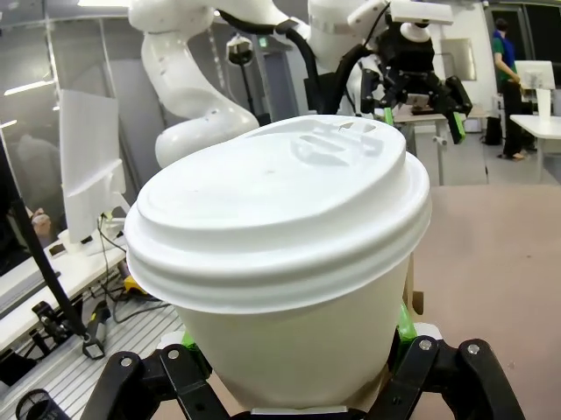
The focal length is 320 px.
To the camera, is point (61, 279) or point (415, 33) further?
point (61, 279)

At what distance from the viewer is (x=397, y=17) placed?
0.30 metres

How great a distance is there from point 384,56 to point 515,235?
0.35 metres

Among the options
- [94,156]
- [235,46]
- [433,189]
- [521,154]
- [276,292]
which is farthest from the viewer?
[521,154]

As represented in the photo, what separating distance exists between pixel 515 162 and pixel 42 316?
4.03m

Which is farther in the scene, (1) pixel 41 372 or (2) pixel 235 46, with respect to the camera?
(2) pixel 235 46

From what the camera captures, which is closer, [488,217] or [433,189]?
[488,217]

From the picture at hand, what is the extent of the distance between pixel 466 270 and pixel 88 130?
3.009ft

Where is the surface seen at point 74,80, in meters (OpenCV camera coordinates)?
(-1.991, -1.327, 2.420)

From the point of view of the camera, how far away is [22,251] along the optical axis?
1036mm

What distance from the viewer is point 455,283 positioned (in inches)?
14.53

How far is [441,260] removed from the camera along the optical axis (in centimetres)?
42.4

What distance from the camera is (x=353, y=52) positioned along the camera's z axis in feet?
1.37

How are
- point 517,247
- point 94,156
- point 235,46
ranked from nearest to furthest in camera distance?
point 517,247, point 94,156, point 235,46

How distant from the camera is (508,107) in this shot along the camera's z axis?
303.7 cm

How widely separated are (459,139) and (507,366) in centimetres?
26.9

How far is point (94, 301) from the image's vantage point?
0.74 metres

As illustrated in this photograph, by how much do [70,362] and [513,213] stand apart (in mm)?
984

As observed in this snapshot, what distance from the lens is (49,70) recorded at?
84.02 inches

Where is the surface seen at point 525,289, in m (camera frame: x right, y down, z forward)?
(0.308, 0.091, 0.309)

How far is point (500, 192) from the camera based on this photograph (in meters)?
0.57

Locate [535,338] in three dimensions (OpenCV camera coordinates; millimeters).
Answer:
(268, 128, 239)

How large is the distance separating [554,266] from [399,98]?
1.060 feet
